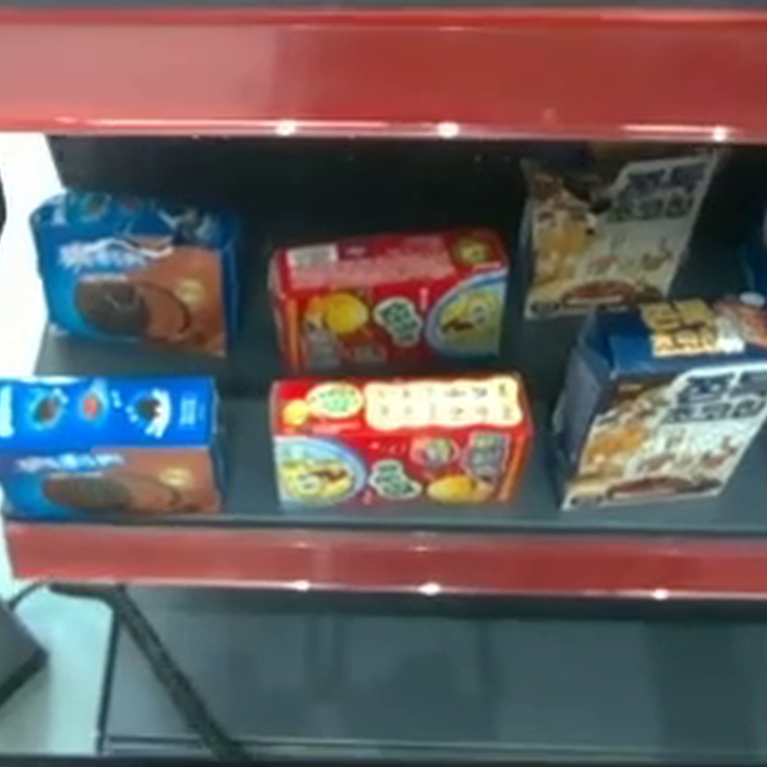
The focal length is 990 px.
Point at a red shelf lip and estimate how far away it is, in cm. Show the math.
Pixel: (518, 73)
Edges: (458, 133), (459, 10)
Size in the image = sqrt((459 - 458)^2 + (133 - 10)^2) = 123 px
True size ≈ 3.8 cm
Distance = focal length * true size / size in the image = 990 * 3.8 / 123 = 30.6 cm
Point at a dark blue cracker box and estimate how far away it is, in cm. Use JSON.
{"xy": [97, 443], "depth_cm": 52.1}
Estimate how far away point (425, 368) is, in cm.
64.0
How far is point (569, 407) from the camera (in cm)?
54.2
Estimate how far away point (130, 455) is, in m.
0.53
